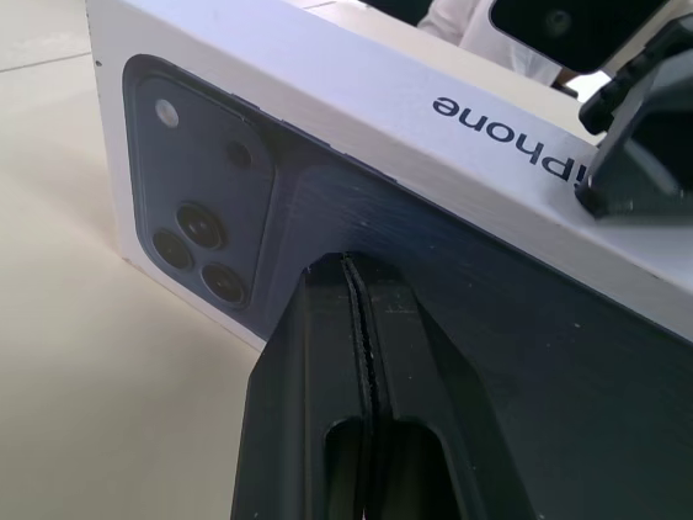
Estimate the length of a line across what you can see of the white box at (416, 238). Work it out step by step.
Real size ≈ 11.8 cm
Edge pixels: (100, 97), (618, 328)
Apparent size = sqrt((618 - 100)^2 + (328 - 97)^2) = 567 px
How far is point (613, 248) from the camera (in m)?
0.07
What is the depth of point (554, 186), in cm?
8.1
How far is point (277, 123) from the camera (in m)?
0.09
